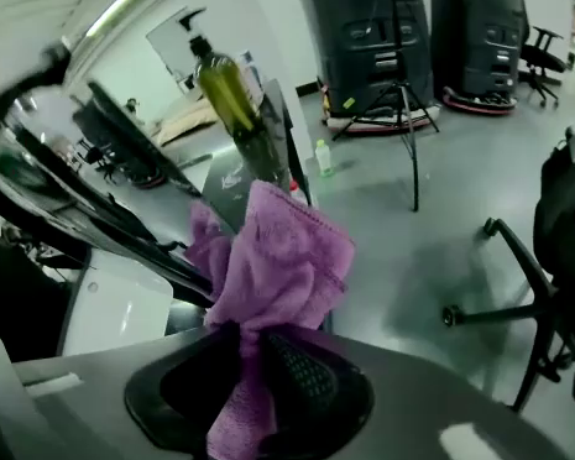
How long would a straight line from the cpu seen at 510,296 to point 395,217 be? I can't tell, because I don't see any cpu.
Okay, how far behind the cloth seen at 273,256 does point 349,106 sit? around 788 mm
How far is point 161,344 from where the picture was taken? around 63 mm
